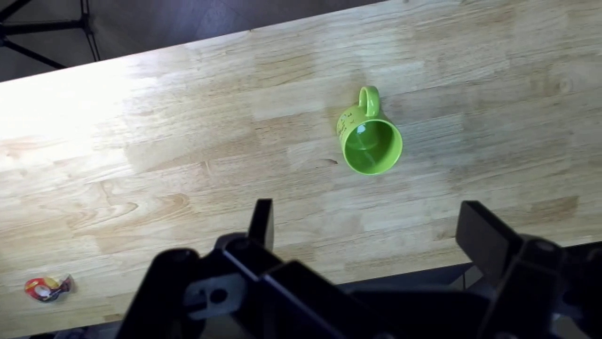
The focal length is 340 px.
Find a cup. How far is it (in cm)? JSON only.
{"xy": [372, 146], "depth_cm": 57.8}
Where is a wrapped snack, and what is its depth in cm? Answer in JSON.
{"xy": [45, 288], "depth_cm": 69.3}
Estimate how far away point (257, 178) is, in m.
0.616
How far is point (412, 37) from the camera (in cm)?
52.1
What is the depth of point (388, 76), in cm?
54.4
